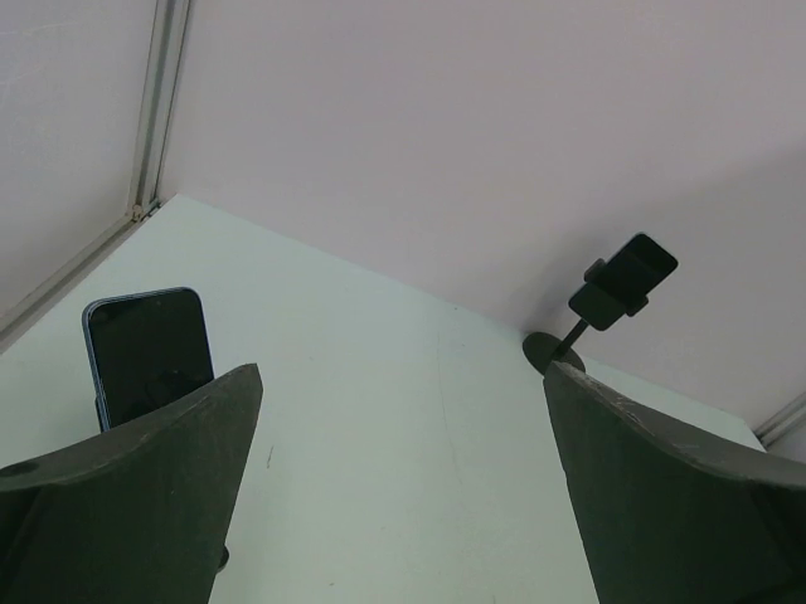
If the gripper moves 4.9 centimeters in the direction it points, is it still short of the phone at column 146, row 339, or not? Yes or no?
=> Yes.
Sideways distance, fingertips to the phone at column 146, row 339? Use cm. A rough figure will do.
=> 16 to the left
